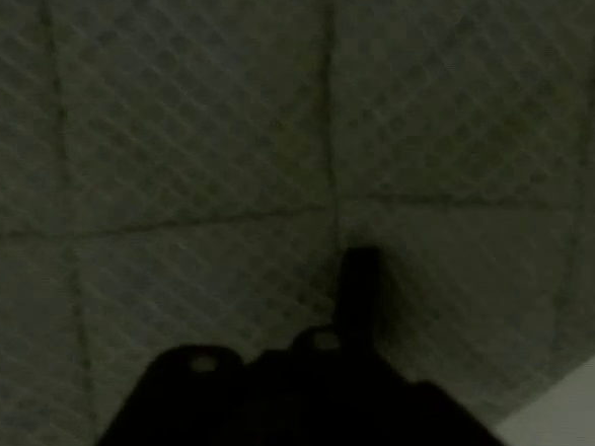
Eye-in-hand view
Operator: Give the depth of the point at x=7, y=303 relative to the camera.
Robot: Approx. 15.4 centimetres.
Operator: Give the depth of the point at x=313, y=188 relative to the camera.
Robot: Approx. 15.1 centimetres.
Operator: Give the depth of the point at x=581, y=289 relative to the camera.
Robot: Approx. 15.2 centimetres.
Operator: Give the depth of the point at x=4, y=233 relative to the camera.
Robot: Approx. 15.0 centimetres.
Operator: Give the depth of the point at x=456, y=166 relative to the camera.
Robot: Approx. 14.6 centimetres.
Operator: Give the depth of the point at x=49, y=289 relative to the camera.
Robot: Approx. 15.4 centimetres.
